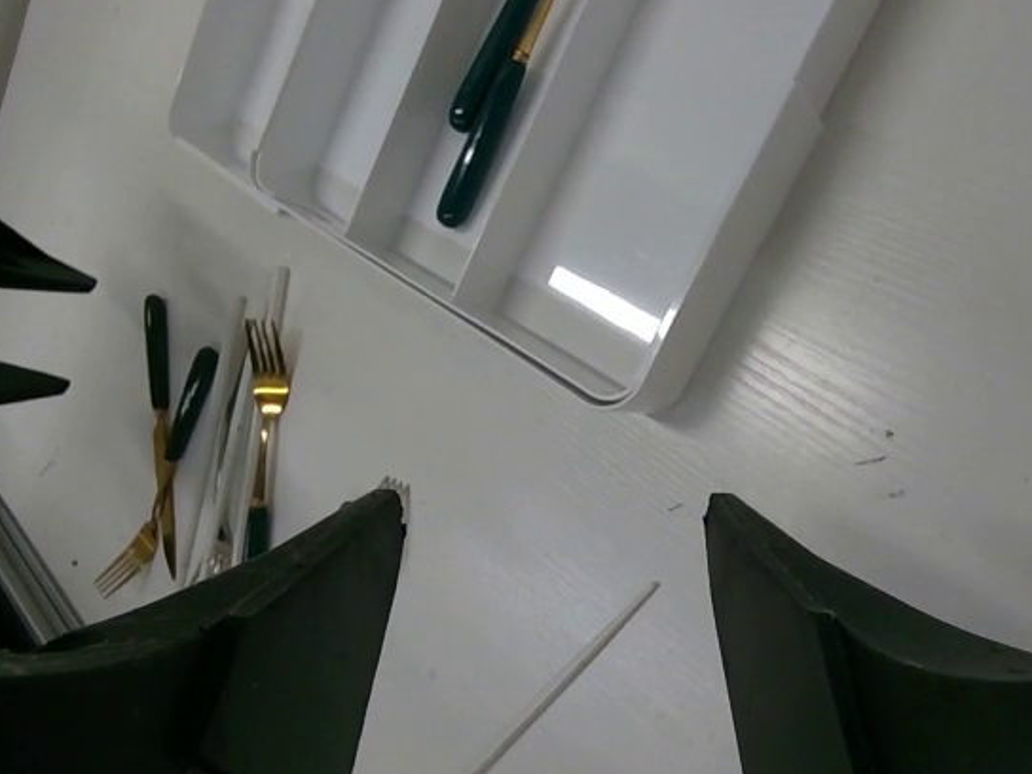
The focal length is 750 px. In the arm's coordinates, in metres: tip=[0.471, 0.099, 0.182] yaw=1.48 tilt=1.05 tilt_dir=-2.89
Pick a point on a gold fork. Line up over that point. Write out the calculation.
Gold fork: at (270, 374)
Where the gripper would land: (781, 493)
Offset right in the image ≈ -0.302 m
Offset up in the image ≈ 0.067 m
Image right, in the arm's axes = (cos(yaw), sin(yaw)) = (cos(1.48), sin(1.48)) = (0.091, 0.996)
Image up, in the arm's axes = (-sin(yaw), cos(yaw)) = (-0.996, 0.091)
Move = offset right · image right + offset up · image up = -0.302 · (0.091, 0.996) + 0.067 · (-0.996, 0.091) = (-0.094, -0.295) m
Target = tip + move = (0.471, 0.099) + (-0.094, -0.295) = (0.377, -0.196) m
Distance to move = √((-0.094)² + (-0.295)²) = 0.310 m
Lined up before the move (within 0.02 m)? 0.310 ≥ 0.02, so no
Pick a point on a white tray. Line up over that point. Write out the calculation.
White tray: at (680, 86)
Where the gripper would land: (781, 493)
Offset right in the image ≈ -0.036 m
Offset up in the image ≈ 0.170 m
Image right, in the arm's axes = (cos(yaw), sin(yaw)) = (cos(1.48), sin(1.48)) = (0.091, 0.996)
Image up, in the arm's axes = (-sin(yaw), cos(yaw)) = (-0.996, 0.091)
Move = offset right · image right + offset up · image up = -0.036 · (0.091, 0.996) + 0.170 · (-0.996, 0.091) = (-0.173, -0.020) m
Target = tip + move = (0.471, 0.099) + (-0.173, -0.020) = (0.298, 0.079) m
Distance to move = √((-0.173)² + (-0.020)²) = 0.174 m
Lined up before the move (within 0.02 m)? 0.174 ≥ 0.02, so no
